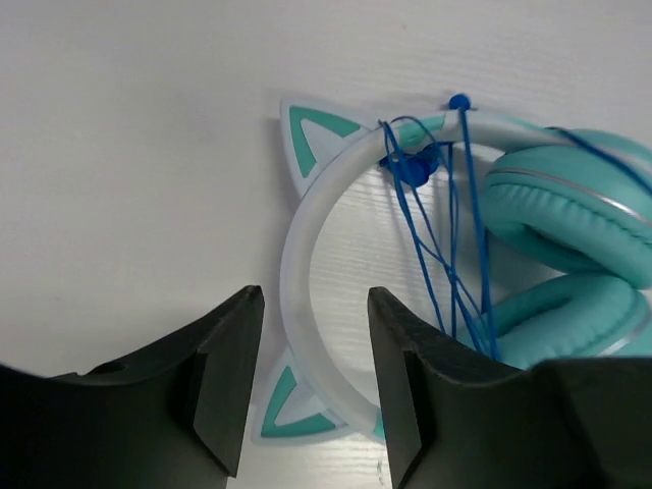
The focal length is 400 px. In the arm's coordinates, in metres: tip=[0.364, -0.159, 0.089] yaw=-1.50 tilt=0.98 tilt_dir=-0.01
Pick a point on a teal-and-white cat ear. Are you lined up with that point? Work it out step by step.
Teal-and-white cat ear: at (318, 129)
Where the gripper would land if lowered vertically: (303, 290)
Error right in the picture ~ 0.007 m
Error up in the picture ~ 0.082 m
Picture right, in the arm's axes = (cos(yaw), sin(yaw)) = (cos(-1.50), sin(-1.50)) = (0.071, -0.997)
Picture up, in the arm's axes = (-sin(yaw), cos(yaw)) = (0.997, 0.071)
Move = error right * picture right + error up * picture up = 0.007 * (0.071, -0.997) + 0.082 * (0.997, 0.071) = (0.082, -0.001) m
New position = tip + move = (0.364, -0.159) + (0.082, -0.001) = (0.446, -0.160) m
Distance to move = sqrt(0.082**2 + (-0.001)**2) = 0.082 m
Lined up (within 0.02 m)? 0.082 >= 0.02, so no
